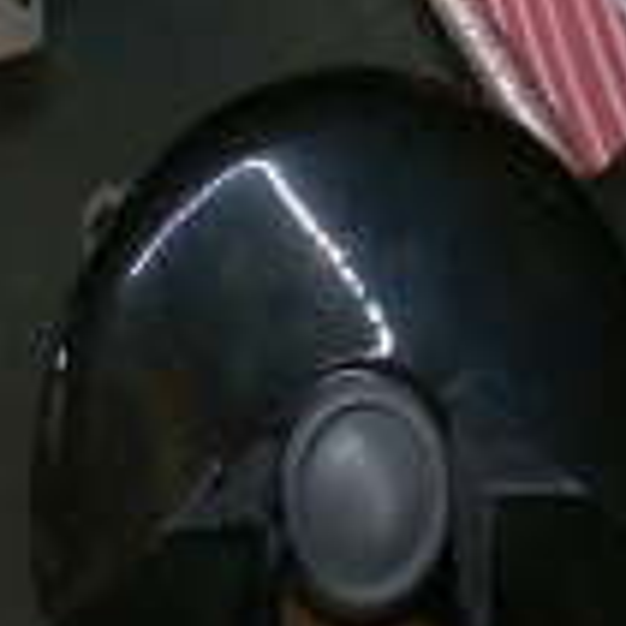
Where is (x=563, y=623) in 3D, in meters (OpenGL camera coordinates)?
(0.024, -0.022, -0.089)

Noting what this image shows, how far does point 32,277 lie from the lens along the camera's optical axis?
298 mm

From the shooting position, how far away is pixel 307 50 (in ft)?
0.912

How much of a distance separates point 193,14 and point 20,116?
0.063 m

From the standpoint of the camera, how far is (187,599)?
9.6 cm

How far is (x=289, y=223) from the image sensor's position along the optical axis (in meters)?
0.140

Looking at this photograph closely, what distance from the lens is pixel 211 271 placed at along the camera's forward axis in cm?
14.1

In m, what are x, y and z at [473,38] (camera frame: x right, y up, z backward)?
(0.043, 0.054, -0.251)

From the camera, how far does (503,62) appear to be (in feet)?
0.815

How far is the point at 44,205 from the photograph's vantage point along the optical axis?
11.76 inches

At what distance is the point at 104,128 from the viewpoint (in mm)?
295

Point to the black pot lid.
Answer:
(360, 354)
